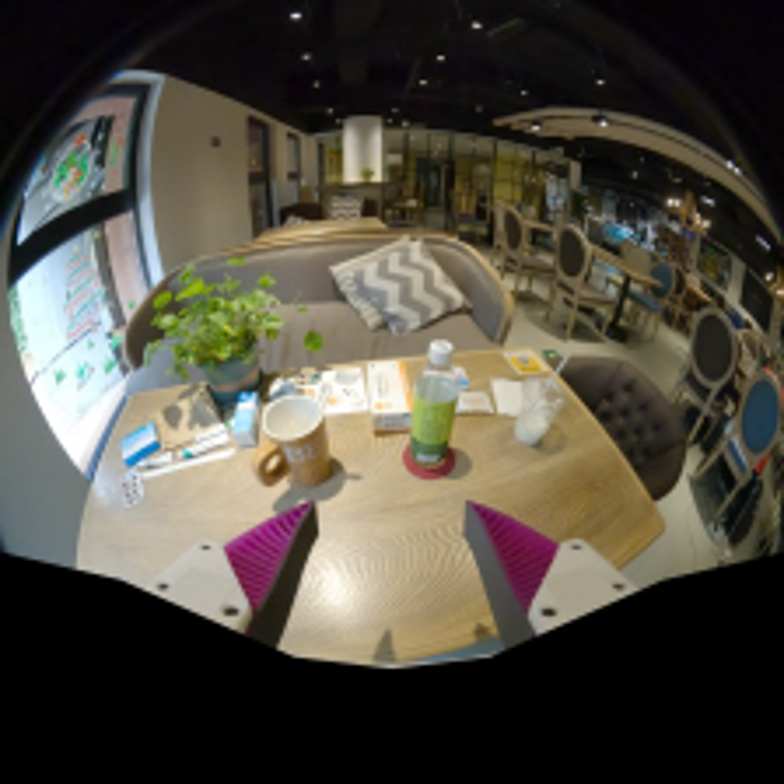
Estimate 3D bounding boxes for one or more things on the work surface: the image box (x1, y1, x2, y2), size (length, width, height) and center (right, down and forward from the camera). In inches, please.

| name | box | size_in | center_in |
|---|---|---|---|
| brown ceramic mug | [256, 396, 332, 486] | [4.5, 3.7, 4.9] | [-5.4, 3.7, 17.2] |

